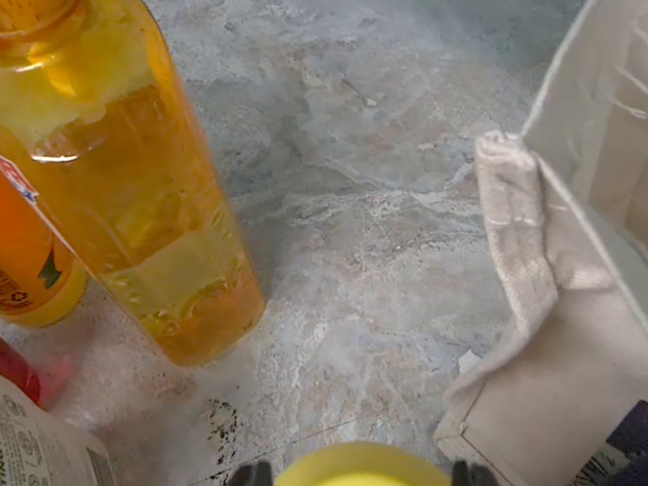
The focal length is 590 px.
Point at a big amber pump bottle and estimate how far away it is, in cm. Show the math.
Pixel: (57, 62)
Edge pixels: (17, 188), (174, 71)
Apparent size = √((174 - 17)² + (188 - 71)²) = 196 px
Real size ≈ 6.3 cm
Distance from the camera = focal length × real size / apparent size = 590 × 6.3 / 196 = 19.0 cm
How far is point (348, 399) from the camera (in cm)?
31.9
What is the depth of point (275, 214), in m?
0.388
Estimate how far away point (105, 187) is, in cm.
20.4
